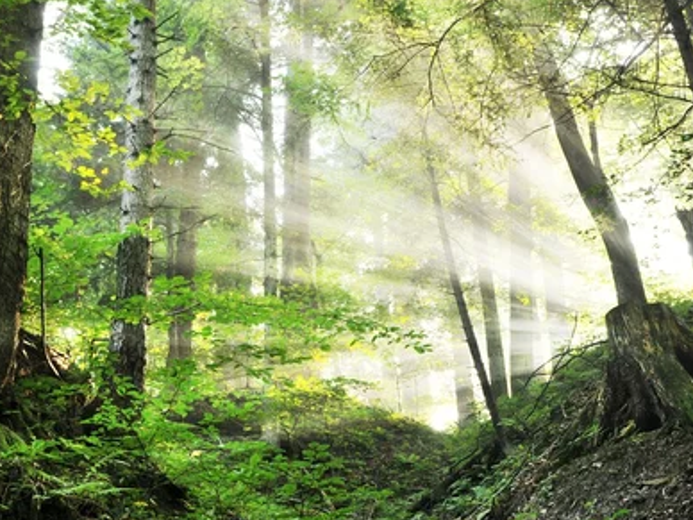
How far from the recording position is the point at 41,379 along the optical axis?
201 inches

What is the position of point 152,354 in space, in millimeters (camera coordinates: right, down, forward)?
(-4794, 2332, 16140)

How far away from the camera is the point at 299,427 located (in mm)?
11915

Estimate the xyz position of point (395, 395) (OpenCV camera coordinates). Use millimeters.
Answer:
(2732, 7587, 37194)

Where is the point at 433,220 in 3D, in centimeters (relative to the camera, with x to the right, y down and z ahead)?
(214, -98, 1631)

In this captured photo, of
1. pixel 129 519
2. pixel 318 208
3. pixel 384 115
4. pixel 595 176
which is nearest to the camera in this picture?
pixel 129 519

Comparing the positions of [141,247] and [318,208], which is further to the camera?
[318,208]

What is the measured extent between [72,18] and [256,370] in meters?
3.13

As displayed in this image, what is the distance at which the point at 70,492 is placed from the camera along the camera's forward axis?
3.57m

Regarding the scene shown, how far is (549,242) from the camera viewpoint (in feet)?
63.5

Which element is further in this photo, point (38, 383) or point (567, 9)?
point (567, 9)

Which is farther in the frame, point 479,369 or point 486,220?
point 486,220

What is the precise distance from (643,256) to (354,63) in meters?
7.55

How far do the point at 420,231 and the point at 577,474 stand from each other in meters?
9.99

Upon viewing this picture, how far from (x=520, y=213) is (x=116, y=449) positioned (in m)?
14.3

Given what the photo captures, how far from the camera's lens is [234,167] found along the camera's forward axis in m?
17.9

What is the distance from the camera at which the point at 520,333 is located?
18.8 m

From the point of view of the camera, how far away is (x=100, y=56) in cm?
1532

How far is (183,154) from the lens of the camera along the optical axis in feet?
18.4

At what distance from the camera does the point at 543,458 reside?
8.74m

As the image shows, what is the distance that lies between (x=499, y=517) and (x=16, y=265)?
6.14 m

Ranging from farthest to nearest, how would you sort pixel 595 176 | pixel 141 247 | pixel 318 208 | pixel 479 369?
pixel 318 208
pixel 479 369
pixel 595 176
pixel 141 247

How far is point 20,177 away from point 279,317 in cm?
250
